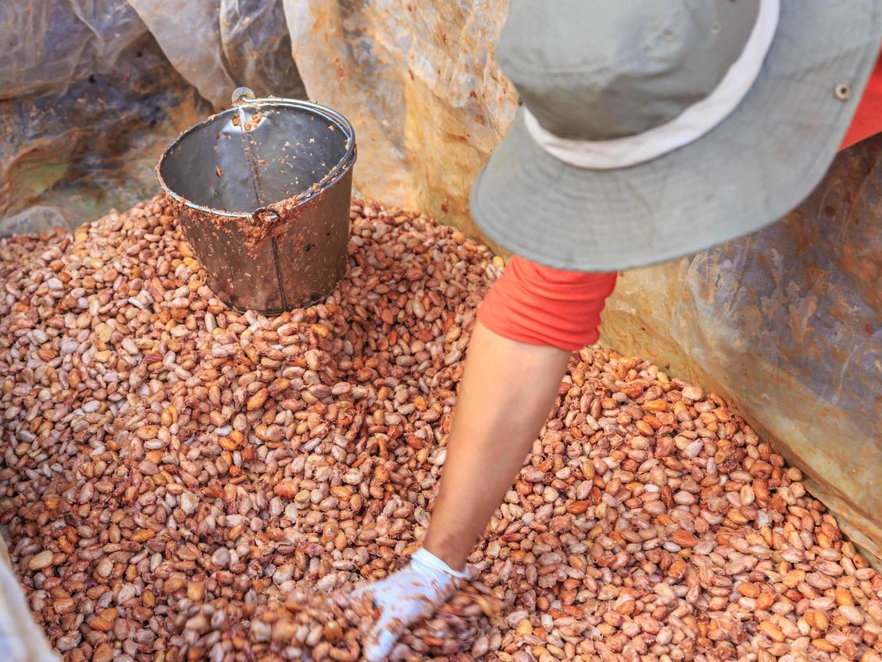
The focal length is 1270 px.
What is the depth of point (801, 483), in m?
1.442
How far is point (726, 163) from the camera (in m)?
0.992
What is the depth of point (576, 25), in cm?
96.9
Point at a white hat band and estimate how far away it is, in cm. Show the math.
Pixel: (694, 112)
Opposite edges: (576, 167), (778, 17)
Apparent span = sqrt((778 - 576)**2 + (167 - 17)**2) = 252 px
True span ~ 19.6 cm
Distance = focal length * true span / apparent span = 1270 * 19.6 / 252 = 98.8 cm
